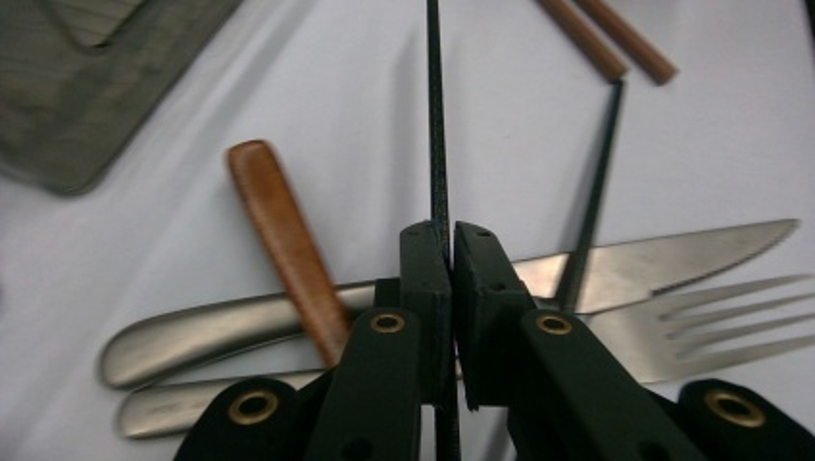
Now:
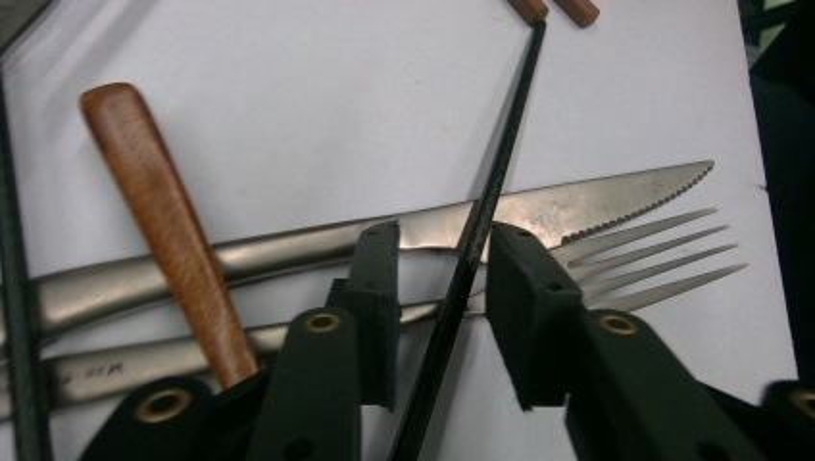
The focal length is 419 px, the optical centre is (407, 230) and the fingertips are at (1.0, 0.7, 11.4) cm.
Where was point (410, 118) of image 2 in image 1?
[501, 171]
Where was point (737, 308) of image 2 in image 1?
out of view
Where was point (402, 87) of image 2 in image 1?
[493, 142]
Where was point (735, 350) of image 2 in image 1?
out of view
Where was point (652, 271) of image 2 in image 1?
[744, 329]
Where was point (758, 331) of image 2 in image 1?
out of view
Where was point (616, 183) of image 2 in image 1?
[700, 239]
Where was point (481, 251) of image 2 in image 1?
[575, 303]
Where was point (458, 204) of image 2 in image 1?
[549, 256]
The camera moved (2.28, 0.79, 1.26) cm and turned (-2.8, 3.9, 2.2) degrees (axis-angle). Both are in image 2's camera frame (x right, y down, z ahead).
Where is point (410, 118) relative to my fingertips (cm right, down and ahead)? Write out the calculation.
In image 1: (501, 171)
Lens distortion: small
Without the rotation = (501, 171) rotated by (2.8, -3.9, -2.2) degrees = (469, 148)
Parallax in x = 469 - 410 = 59 px
Pixels from centre = 469 - 407 = 62 px
Depth = (focal length * move right - pixels from centre * move ahead) / parallax = (419 * 2.28 - 62 * 1.26) / 59 = (955.32 - 78.12) / 59 = 877.2 / 59 = 14.9 cm
Right of the camera = (x - centre x) * depth / focal length = (410 - 407) * 14.9 / 419 = 0.1 cm
Down from the camera = (y - centre y) * depth / focal length = (118 - 230) * 14.9 / 419 = -4.0 cm
Offset = (right, down, depth) - fingertips = (0.1, -4.0, 14.9) - (1.0, 0.7, 11.4) = (-0.9, -4.7, 3.5) cm
Between the fingers? no
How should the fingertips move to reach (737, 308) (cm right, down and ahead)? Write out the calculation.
In image 1: out of view, so can't triangulate
Depth by eye: about 12.7 cm
Right of the camera = (x - centre x) * depth / focal length = (737 - 407) * 12.7 / 419 = 10.0 cm
Down from the camera = (y - centre y) * depth / focal length = (308 - 230) * 12.7 / 419 = 2.4 cm
Offset = (right, down, depth) - fingertips = (10.0, 2.4, 12.7) - (1.0, 0.7, 11.4) = (9.0, 1.7, 1.3) cm
Between the fingers? no
